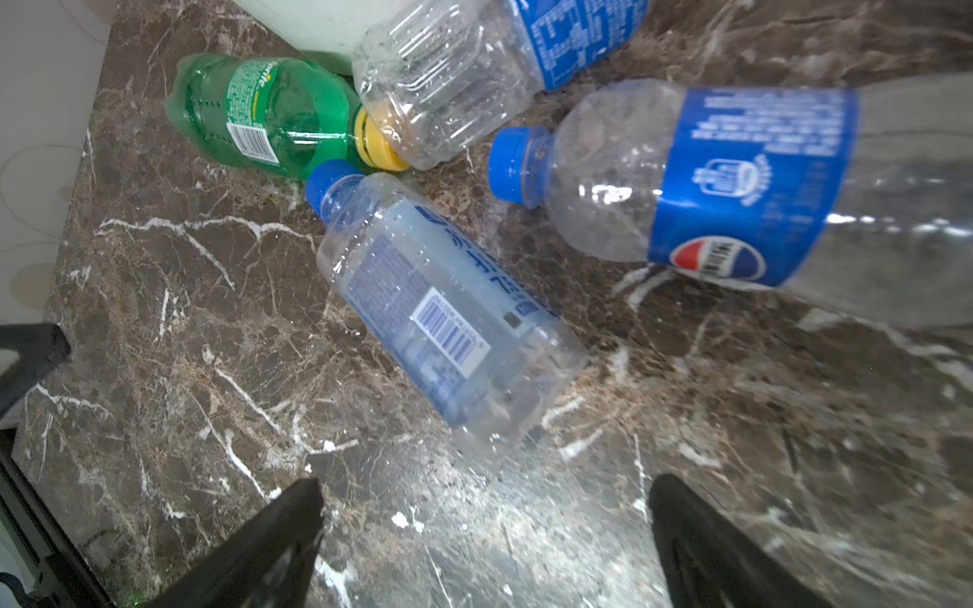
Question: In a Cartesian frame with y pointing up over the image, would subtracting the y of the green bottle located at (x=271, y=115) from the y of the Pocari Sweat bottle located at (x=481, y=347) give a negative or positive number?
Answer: negative

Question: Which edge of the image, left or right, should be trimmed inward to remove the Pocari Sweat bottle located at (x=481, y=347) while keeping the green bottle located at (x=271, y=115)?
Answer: right

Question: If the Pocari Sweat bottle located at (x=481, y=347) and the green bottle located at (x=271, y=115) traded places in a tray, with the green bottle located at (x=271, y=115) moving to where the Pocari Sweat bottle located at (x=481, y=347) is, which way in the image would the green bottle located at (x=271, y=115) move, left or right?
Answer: right

